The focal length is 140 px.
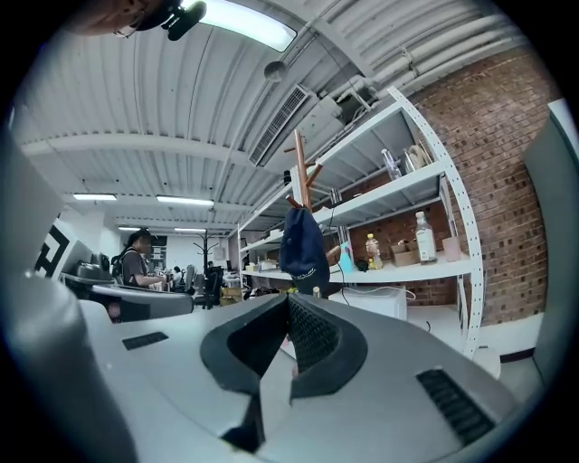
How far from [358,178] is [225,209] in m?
3.388

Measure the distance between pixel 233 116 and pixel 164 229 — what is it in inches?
206.17

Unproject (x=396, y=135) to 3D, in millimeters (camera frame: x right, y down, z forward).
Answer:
(736, -644, 682)

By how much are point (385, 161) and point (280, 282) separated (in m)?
2.308

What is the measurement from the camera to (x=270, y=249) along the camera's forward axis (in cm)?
263.4

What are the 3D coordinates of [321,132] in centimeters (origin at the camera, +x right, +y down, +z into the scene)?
(38.3, -114.8, 140.4)

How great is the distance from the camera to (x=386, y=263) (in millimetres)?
787

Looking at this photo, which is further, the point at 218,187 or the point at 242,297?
the point at 218,187

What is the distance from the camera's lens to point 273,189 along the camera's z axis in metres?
2.636

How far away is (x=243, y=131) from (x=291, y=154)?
74.1cm

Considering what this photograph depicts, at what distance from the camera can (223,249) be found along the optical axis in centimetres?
526.0

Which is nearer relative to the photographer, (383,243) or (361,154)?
(361,154)

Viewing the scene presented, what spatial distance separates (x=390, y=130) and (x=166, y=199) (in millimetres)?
3397

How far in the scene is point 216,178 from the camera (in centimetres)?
249.2

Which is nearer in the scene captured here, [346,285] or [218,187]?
[346,285]

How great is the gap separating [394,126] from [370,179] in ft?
2.148

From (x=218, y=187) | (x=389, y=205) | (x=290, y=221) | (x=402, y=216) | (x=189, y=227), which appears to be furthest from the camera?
(x=189, y=227)

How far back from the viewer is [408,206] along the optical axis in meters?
0.898

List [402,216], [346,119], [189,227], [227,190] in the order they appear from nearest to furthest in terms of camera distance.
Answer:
[402,216] < [346,119] < [227,190] < [189,227]

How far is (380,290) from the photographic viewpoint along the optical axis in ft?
2.384

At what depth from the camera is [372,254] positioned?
69.7 centimetres

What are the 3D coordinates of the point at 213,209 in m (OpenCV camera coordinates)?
(-1.840, -0.475, 3.032)

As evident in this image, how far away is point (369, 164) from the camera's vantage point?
1.032m
